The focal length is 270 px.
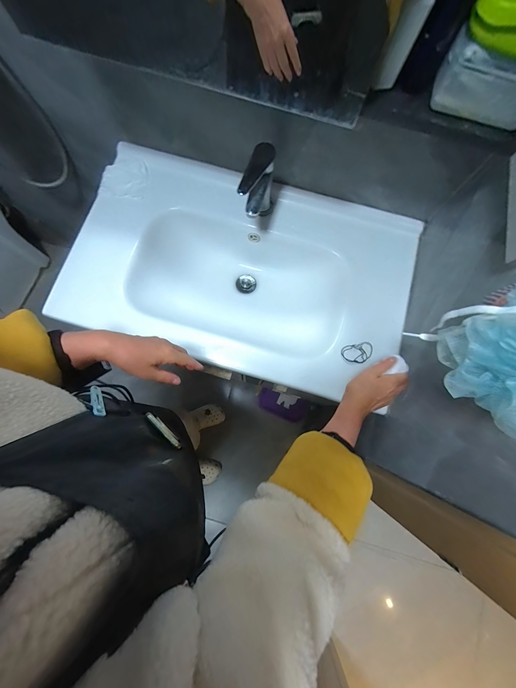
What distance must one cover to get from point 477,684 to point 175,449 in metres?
1.581

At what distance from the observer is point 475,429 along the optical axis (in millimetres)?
344

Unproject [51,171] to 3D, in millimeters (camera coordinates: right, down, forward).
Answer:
(-651, -544, 845)

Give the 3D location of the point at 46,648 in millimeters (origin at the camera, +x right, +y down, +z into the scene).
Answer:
(-99, 142, 125)

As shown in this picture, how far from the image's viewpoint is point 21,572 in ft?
0.471

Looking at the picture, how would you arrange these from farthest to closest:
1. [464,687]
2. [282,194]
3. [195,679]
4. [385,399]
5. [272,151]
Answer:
[464,687]
[282,194]
[272,151]
[385,399]
[195,679]

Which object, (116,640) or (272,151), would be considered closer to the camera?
(116,640)

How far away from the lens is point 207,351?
0.586 meters

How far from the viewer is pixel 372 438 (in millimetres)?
601

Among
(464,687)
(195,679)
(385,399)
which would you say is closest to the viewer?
(195,679)

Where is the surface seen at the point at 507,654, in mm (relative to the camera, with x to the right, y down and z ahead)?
(936, 1167, 1006)

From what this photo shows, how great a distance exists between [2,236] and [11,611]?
149.7 centimetres

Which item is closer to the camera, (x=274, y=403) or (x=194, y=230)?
(x=194, y=230)

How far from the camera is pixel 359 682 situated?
109.3 cm

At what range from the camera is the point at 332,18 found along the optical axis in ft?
2.218

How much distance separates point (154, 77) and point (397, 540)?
5.515ft

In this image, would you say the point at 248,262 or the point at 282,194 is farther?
the point at 248,262

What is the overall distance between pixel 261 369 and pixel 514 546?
1.403 feet

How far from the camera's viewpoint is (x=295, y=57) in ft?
2.024

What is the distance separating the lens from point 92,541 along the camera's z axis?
164mm

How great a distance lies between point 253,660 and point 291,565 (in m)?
0.065

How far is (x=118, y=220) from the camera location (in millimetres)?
642

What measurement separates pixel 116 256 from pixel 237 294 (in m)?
0.314
